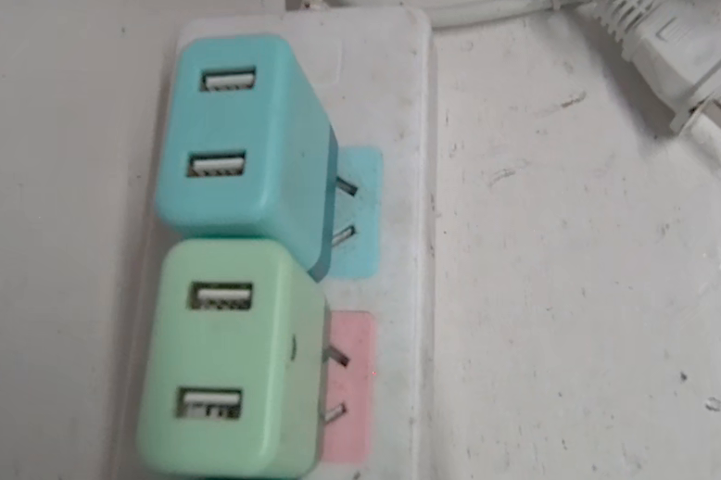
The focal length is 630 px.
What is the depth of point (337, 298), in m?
0.159
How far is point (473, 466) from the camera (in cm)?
17.1
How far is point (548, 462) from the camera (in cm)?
16.8
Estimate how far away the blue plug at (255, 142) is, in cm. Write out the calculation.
Physical size ≈ 4.0 cm
Edges: (240, 237), (274, 35)
Apparent size = √((274 − 240)² + (237 − 35)²) = 205 px
Distance = focal length × physical size ÷ apparent size = 630 × 4.0 ÷ 205 = 12.3 cm
